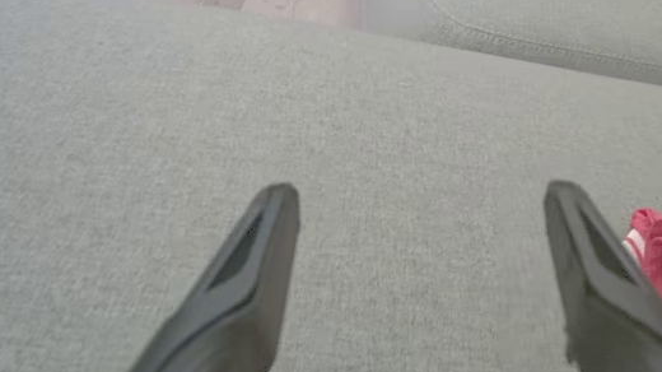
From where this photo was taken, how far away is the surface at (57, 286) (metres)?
Roughly 0.222 m from the viewpoint.
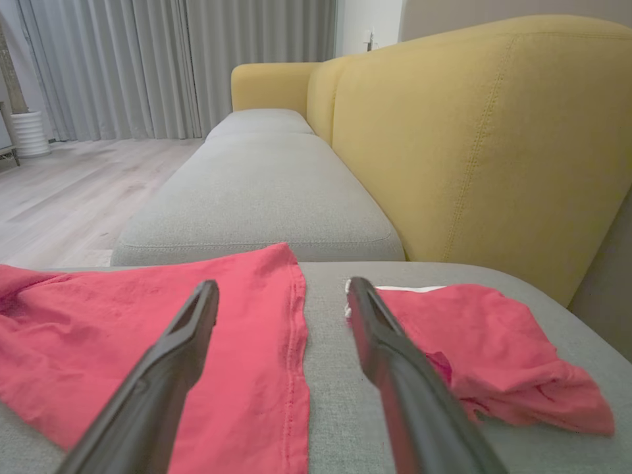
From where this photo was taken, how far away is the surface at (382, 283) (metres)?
Roughly 0.397 m from the viewpoint.
